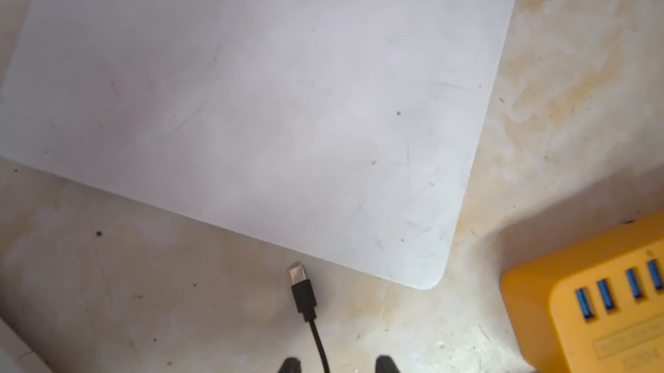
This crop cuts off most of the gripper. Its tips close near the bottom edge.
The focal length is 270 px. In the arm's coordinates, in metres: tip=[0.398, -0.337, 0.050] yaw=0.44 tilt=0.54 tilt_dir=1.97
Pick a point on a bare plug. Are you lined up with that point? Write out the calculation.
Bare plug: at (301, 286)
Spot straight below the gripper: (332, 332)
Error right in the picture ≈ -0.014 m
Error up in the picture ≈ 0.022 m
Picture right, in the arm's axes = (cos(yaw), sin(yaw)) = (cos(0.44), sin(0.44)) = (0.905, 0.426)
Picture up, in the arm's axes = (-sin(yaw), cos(yaw)) = (-0.426, 0.905)
Move = error right × picture right + error up × picture up = -0.014 × (0.905, 0.426) + 0.022 × (-0.426, 0.905) = (-0.022, 0.014) m
Target = tip + move = (0.398, -0.337) + (-0.022, 0.014) = (0.376, -0.323) m
Length of the move = √((-0.022)² + 0.014²) = 0.026 m
Lined up (within 0.02 m)? 0.026 ≥ 0.02, so no
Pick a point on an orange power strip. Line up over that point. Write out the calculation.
Orange power strip: at (617, 322)
Spot straight below the gripper: (332, 332)
Error right in the picture ≈ 0.112 m
Error up in the picture ≈ 0.011 m
Picture right, in the arm's axes = (cos(yaw), sin(yaw)) = (cos(0.44), sin(0.44)) = (0.905, 0.426)
Picture up, in the arm's axes = (-sin(yaw), cos(yaw)) = (-0.426, 0.905)
Move = error right × picture right + error up × picture up = 0.112 × (0.905, 0.426) + 0.011 × (-0.426, 0.905) = (0.097, 0.058) m
Target = tip + move = (0.398, -0.337) + (0.097, 0.058) = (0.495, -0.279) m
Length of the move = √(0.097² + 0.058²) = 0.113 m
Already lined up (within 0.02 m)? 0.113 ≥ 0.02, so no
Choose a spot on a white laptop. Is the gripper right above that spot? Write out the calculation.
White laptop: at (258, 124)
Spot straight below the gripper: (332, 332)
Error right in the picture ≈ -0.033 m
Error up in the picture ≈ 0.092 m
Picture right, in the arm's axes = (cos(yaw), sin(yaw)) = (cos(0.44), sin(0.44)) = (0.905, 0.426)
Picture up, in the arm's axes = (-sin(yaw), cos(yaw)) = (-0.426, 0.905)
Move = error right × picture right + error up × picture up = -0.033 × (0.905, 0.426) + 0.092 × (-0.426, 0.905) = (-0.069, 0.069) m
Target = tip + move = (0.398, -0.337) + (-0.069, 0.069) = (0.329, -0.268) m
Length of the move = √((-0.069)² + 0.069²) = 0.098 m
Lined up (within 0.02 m)? 0.098 ≥ 0.02, so no
